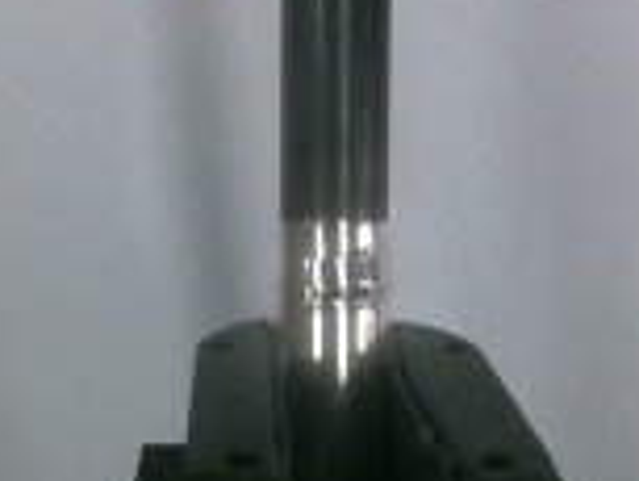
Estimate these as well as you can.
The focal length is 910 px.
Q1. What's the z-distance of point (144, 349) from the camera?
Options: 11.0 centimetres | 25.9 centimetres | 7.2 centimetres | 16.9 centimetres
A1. 16.9 centimetres

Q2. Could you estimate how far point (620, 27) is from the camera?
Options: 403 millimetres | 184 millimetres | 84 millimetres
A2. 184 millimetres

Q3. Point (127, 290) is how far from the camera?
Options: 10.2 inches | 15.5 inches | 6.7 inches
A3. 6.7 inches

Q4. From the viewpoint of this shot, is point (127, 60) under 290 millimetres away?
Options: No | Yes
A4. Yes

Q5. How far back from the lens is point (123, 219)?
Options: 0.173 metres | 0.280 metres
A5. 0.173 metres

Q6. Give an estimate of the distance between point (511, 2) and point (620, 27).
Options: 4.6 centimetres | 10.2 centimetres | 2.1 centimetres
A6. 2.1 centimetres

